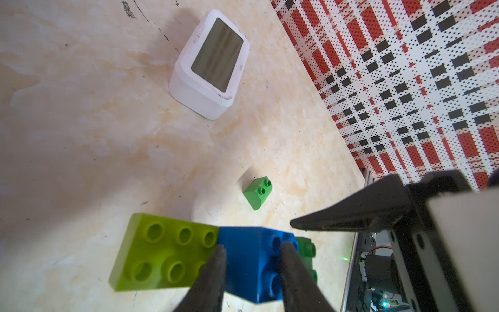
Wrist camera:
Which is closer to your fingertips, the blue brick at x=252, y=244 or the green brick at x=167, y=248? the blue brick
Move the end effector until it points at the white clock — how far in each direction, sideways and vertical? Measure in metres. left 0.051 meters, up 0.084 meters
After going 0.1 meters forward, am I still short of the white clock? yes
